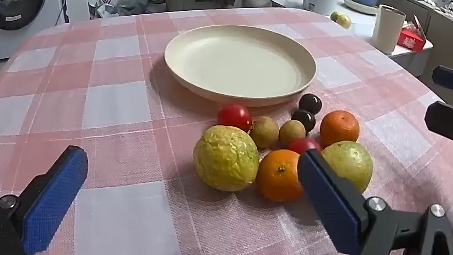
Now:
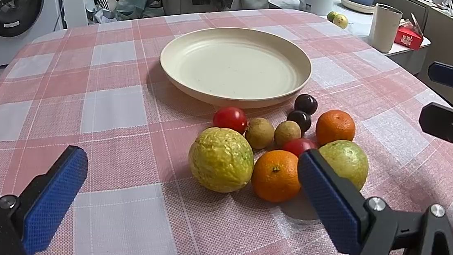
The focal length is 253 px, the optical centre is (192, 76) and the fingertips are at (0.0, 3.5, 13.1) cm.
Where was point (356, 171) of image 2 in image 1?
[362, 171]
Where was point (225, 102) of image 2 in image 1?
[229, 99]
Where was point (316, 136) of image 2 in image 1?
[320, 136]
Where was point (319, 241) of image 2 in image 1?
[322, 242]
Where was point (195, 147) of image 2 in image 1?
[200, 145]
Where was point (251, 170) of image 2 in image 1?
[256, 169]
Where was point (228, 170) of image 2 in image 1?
[234, 169]
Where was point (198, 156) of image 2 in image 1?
[203, 154]
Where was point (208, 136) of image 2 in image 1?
[214, 135]
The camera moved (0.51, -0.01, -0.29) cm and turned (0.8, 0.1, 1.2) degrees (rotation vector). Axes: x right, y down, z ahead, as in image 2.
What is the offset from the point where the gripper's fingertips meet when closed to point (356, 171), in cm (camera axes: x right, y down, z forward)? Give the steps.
Match in image 1: (362, 171)
Lens distortion: too large to triangulate
Depth by eye ≈ 16.3 cm
Right of the camera ≈ 13.4 cm
Down from the camera ≈ 7.7 cm
Offset = (right, down, depth) − fingertips = (13.4, 7.7, 16.3) − (0.0, 3.5, 13.1) = (13.4, 4.2, 3.2) cm
Between the fingers? no
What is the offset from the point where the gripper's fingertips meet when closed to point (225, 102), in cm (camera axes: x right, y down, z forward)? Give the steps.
Match in image 1: (229, 99)
Lens distortion: small
With the camera's turn undone = (229, 99) rotated by (-0.8, -0.1, -1.2) degrees = (229, 102)
Parallax in x = 229 − 225 = 4 px, too small to triangulate
Depth by eye ≈ 29.3 cm
Right of the camera = (x − centre x) × depth ÷ focal length = (225 − 192) × 29.3 ÷ 253 = 3.8 cm
Down from the camera = (y − centre y) × depth ÷ focal length = (102 − 76) × 29.3 ÷ 253 = 3.0 cm
Offset = (right, down, depth) − fingertips = (3.8, 3.0, 29.3) − (0.0, 3.5, 13.1) = (3.8, -0.5, 16.2) cm
Between the fingers? no
